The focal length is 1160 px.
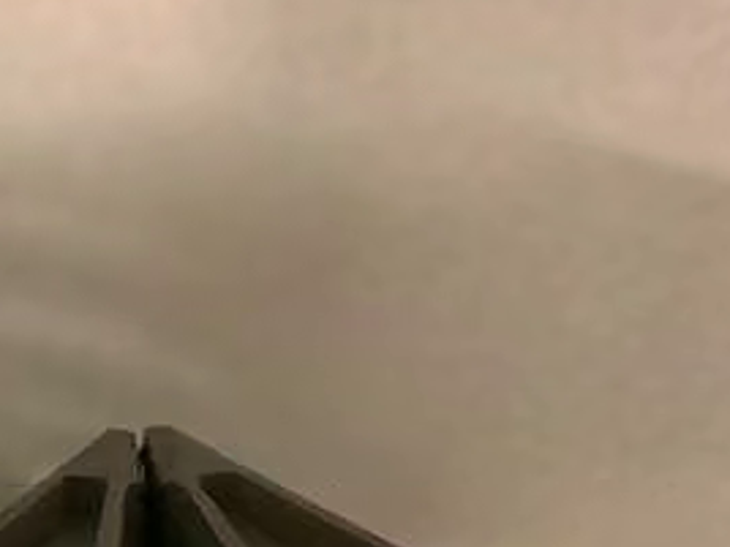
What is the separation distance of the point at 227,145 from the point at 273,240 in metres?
0.017

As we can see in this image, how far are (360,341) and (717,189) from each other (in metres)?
0.056

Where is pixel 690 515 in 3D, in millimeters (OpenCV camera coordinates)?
(50, 39, 203)

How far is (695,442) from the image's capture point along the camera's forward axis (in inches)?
7.82

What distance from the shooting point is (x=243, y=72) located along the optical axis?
17.1 cm

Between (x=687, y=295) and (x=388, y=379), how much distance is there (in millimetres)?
46

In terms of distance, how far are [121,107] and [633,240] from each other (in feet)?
0.259

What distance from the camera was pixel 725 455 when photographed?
0.657 feet

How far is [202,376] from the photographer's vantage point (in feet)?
0.605

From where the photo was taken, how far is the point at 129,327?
0.180 meters

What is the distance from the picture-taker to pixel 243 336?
184mm

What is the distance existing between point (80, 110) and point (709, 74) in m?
0.090

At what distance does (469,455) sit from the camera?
0.195 m

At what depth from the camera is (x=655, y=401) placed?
7.71 inches

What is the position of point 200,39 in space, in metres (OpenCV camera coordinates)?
(-0.024, -0.034, 0.169)

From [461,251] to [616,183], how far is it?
0.024 meters

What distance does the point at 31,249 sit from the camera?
174 millimetres

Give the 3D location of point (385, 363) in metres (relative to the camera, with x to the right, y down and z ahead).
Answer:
(0.002, 0.014, 0.188)
